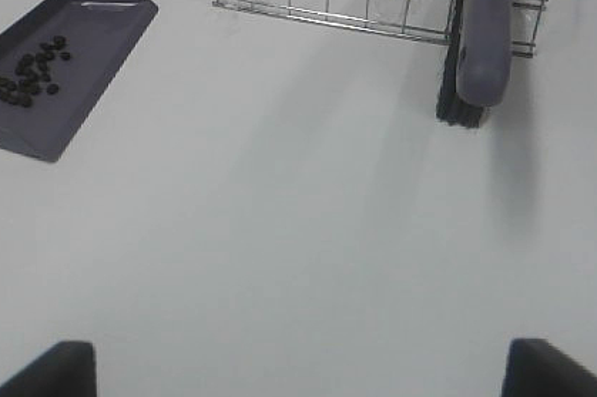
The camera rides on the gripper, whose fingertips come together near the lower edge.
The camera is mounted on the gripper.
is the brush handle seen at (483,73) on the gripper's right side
Yes.
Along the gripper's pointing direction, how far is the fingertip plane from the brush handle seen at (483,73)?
About 277 millimetres.
